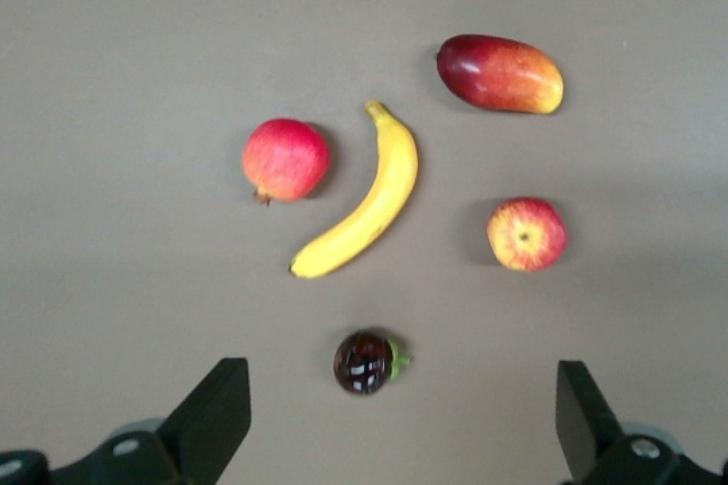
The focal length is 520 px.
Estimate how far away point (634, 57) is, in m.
0.518
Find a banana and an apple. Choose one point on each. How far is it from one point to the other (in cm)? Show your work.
Banana: at (364, 205), depth: about 50.7 cm
Apple: at (527, 233), depth: about 47.1 cm
Difference across the image: about 15.4 cm
Depth difference = 50.7 - 47.1 = 3.6 cm
Distance = sqrt(difference across the image^2 + depth difference^2) = sqrt(15.4^2 + 3.6^2) = 15.8 cm
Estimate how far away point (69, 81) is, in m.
0.548
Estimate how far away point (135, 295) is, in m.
0.560
